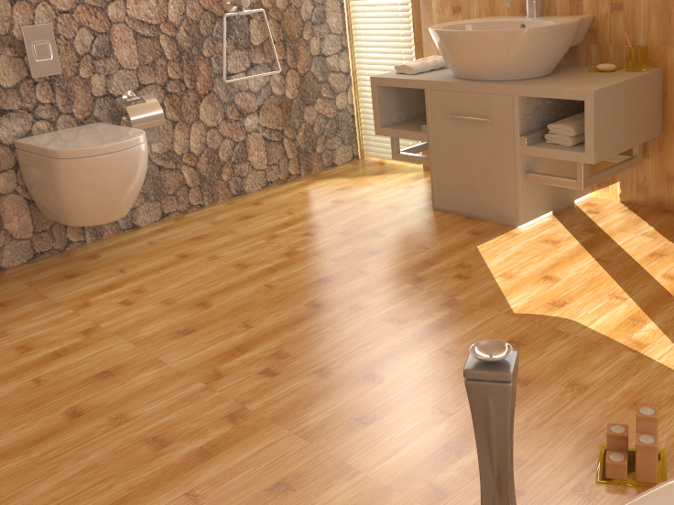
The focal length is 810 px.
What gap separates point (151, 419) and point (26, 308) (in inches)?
41.6

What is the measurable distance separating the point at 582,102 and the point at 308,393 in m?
1.88

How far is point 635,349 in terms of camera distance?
219cm

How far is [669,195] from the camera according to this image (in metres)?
3.20

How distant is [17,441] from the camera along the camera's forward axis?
2115 mm

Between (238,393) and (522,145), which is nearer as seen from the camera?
(238,393)

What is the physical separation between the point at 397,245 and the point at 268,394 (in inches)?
44.7

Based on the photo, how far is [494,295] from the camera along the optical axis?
263cm

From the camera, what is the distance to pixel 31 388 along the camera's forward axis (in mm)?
2380

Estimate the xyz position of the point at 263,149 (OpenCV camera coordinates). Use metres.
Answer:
(-0.37, -0.52, 4.08)

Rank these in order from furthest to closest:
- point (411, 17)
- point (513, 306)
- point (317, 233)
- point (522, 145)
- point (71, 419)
point (411, 17), point (317, 233), point (522, 145), point (513, 306), point (71, 419)

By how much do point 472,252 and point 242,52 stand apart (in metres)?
1.62

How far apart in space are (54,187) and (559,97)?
6.23ft

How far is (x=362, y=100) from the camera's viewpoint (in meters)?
4.42

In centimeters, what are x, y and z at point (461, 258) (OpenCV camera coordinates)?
(46, 2, 297)

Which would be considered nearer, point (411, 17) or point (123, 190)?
point (123, 190)

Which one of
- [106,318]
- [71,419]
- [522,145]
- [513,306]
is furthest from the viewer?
[522,145]

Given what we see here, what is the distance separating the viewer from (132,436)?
207 centimetres

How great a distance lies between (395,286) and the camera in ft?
9.13

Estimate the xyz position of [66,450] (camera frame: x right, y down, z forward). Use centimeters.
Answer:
(-66, 48, 205)

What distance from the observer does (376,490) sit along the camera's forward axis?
1.75 meters

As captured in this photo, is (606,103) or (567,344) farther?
(606,103)

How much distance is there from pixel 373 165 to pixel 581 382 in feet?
8.23
